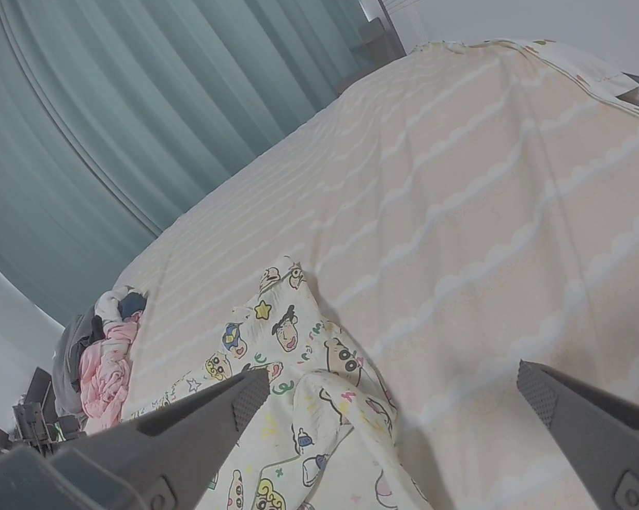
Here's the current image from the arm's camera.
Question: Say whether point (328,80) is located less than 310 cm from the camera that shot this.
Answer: yes

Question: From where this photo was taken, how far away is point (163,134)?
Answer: 134.0 cm

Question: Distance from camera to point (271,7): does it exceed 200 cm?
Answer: no

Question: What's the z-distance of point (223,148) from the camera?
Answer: 144.2 cm

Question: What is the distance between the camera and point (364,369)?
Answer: 23.2 cm

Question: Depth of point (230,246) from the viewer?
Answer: 64.6 cm

